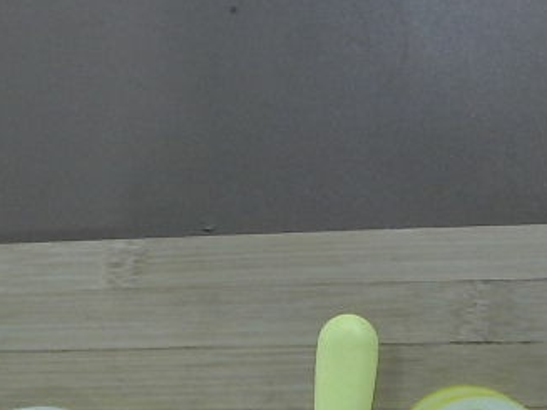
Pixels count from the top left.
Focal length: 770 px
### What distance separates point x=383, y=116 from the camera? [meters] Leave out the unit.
0.315

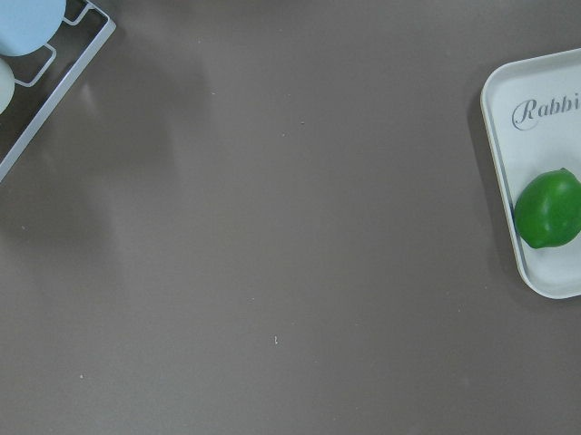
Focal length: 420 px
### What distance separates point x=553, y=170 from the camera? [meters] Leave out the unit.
0.369

